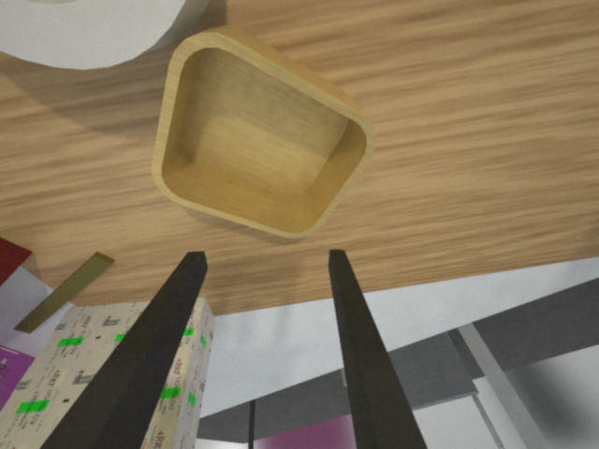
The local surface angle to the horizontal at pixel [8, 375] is 90°.
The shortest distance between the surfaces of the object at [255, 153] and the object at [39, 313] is 12.9 cm.
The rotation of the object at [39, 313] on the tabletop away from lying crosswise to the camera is 38°.
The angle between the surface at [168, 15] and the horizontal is 0°.
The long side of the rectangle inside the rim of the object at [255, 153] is 9.2 cm.
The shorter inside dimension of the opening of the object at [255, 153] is 7.8 cm.
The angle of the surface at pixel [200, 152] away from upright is 90°.
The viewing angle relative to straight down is 41°.
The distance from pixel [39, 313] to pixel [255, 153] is 29.2 cm.
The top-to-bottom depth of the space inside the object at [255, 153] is 4.0 cm.
